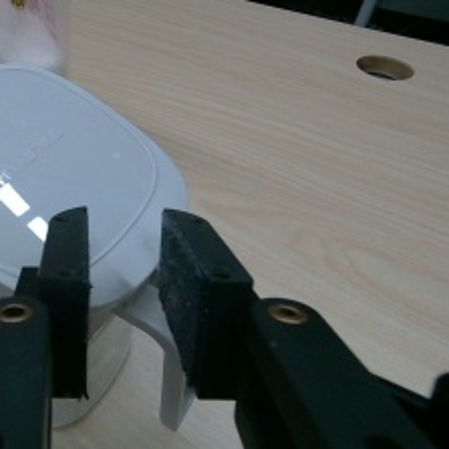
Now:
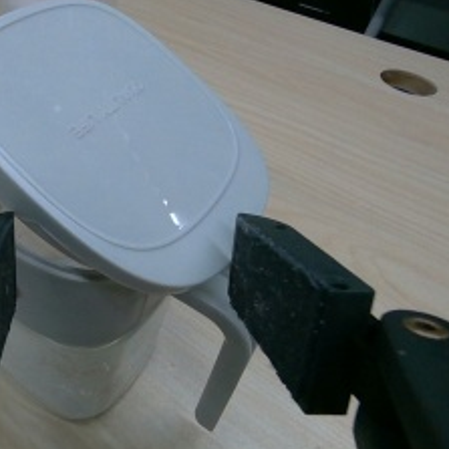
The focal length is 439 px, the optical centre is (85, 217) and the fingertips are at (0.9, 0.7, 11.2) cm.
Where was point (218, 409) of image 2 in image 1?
[177, 411]
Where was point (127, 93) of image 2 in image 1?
[46, 142]
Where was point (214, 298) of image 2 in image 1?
[146, 314]
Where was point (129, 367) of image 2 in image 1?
[97, 376]
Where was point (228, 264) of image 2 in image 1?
[153, 272]
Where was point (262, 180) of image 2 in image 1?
[182, 194]
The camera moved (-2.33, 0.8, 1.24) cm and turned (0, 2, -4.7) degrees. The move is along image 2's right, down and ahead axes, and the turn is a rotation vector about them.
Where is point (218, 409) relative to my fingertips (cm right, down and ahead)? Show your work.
Match in image 1: (177, 411)
Lens distortion: small
With the camera's turn undone = (177, 411) rotated by (0, -2, 4.7) degrees = (145, 416)
Shift in x = 145 − 218 = -73 px
Pixels from centre = 145 − 85 = 60 px
Depth = (focal length × move right − pixels from centre × move ahead) / shift = (439 × (-2.33) − 60 × 1.24) / (-73) = (-1022.87 − 74.4) / (-73) = -1097.27 / (-73) = 15.0 cm
Right of the camera = (x − centre x) × depth / focal length = (218 − 85) × 15.0 / 439 = 4.5 cm
Down from the camera = (y − centre y) × depth / focal length = (409 − 217) × 15.0 / 439 = 6.6 cm
Offset = (right, down, depth) − fingertips = (4.5, 6.6, 15.0) − (0.9, 0.7, 11.2) = (3.6, 5.9, 3.8) cm
Would closing now pinch that exact spot? no
